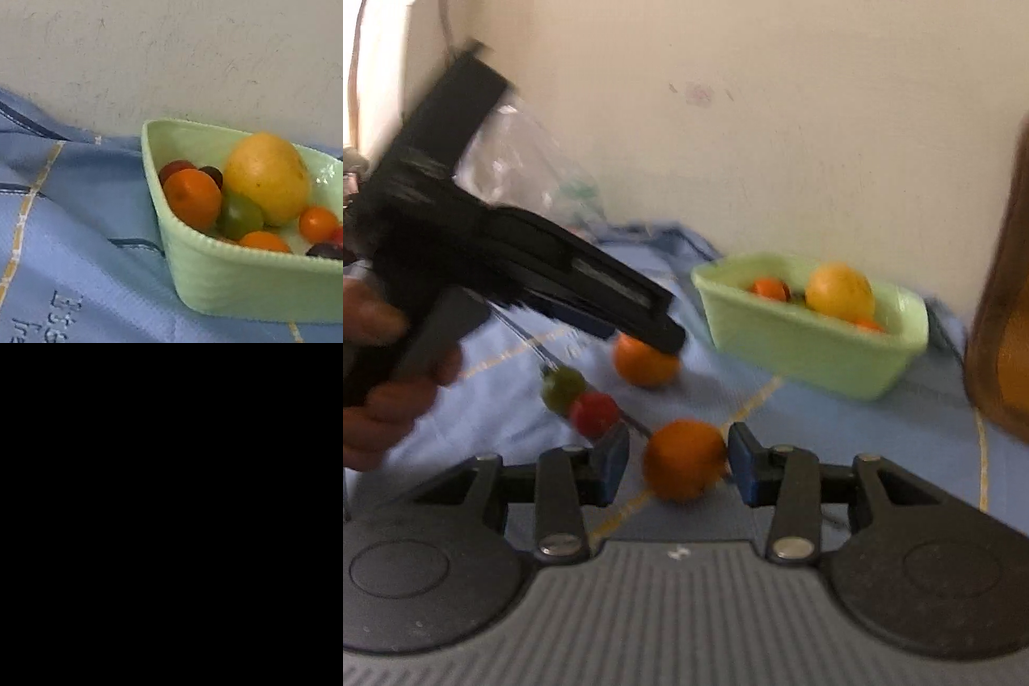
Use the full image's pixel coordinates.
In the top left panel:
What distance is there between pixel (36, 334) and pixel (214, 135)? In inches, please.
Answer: Just about 8.1 inches.
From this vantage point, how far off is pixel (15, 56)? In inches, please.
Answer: About 11.9 inches from the camera.
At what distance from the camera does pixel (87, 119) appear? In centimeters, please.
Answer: Around 33.7 centimeters.
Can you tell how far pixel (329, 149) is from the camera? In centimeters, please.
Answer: Somewhere near 36.7 centimeters.
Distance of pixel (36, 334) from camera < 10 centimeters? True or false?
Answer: false
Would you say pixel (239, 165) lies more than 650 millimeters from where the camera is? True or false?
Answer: false
